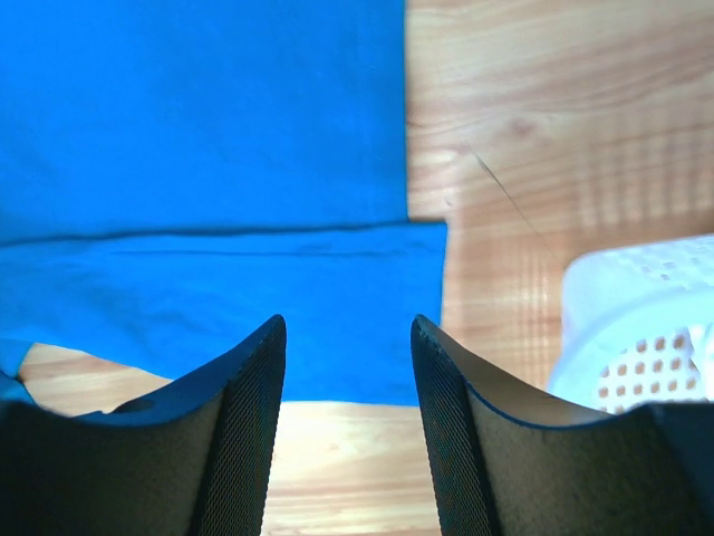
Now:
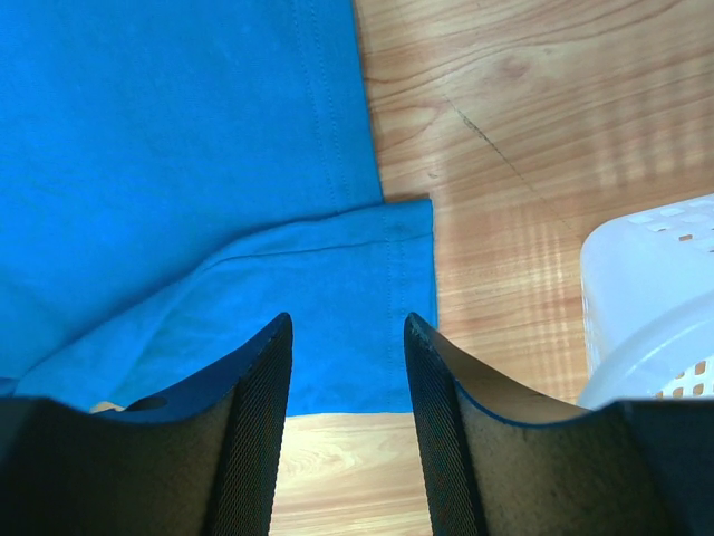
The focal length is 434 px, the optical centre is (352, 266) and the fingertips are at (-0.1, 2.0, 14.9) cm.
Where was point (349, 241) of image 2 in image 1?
[374, 250]
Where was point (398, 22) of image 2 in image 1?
[437, 82]
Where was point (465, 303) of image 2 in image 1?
[465, 313]
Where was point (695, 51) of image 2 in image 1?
[659, 131]
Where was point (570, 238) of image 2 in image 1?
[556, 266]
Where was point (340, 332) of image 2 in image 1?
[351, 326]
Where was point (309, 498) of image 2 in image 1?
[303, 484]
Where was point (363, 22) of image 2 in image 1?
[410, 79]
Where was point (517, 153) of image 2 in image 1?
[518, 193]
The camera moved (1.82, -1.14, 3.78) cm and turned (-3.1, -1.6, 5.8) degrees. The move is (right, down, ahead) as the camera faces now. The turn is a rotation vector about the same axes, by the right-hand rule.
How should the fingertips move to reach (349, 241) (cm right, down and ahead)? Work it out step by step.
In image 1: (374, 250)
Lens distortion: small
Without the rotation = (374, 250) rotated by (3.1, 1.6, -5.8) degrees = (383, 224)
Parallax in x = 383 − 349 = 34 px
Pixels from centre = 383 − 352 = 31 px
Depth = (focal length × move right − pixels from centre × move ahead) / parallax = (434 × 1.82 − 31 × 3.78) / 34 = (789.88 − 117.18) / 34 = 672.7 / 34 = 19.8 cm
Right of the camera = (x − centre x) × depth / focal length = (349 − 352) × 19.8 / 434 = -0.1 cm
Down from the camera = (y − centre y) × depth / focal length = (241 − 266) × 19.8 / 434 = -1.1 cm
Offset = (right, down, depth) − fingertips = (-0.1, -1.1, 19.8) − (-0.1, 2.0, 14.9) = (0.0, -3.1, 4.9) cm
Is that point where the fingertips would close? no
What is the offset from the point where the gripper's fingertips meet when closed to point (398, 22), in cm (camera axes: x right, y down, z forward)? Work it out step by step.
In image 1: (437, 82)
Lens distortion: small
Without the rotation = (437, 82) rotated by (3.1, 1.6, -5.8) degrees = (431, 44)
Parallax in x = 431 − 398 = 33 px
Pixels from centre = 431 − 352 = 79 px
Depth = (focal length × move right − pixels from centre × move ahead) / parallax = (434 × 1.82 − 79 × 3.78) / 33 = (789.88 − 298.62) / 33 = 491.26 / 33 = 14.9 cm
Right of the camera = (x − centre x) × depth / focal length = (398 − 352) × 14.9 / 434 = 1.6 cm
Down from the camera = (y − centre y) × depth / focal length = (22 − 266) × 14.9 / 434 = -8.4 cm
Offset = (right, down, depth) − fingertips = (1.6, -8.4, 14.9) − (-0.1, 2.0, 14.9) = (1.7, -10.4, 0.0) cm
Is that point where the fingertips would close? no
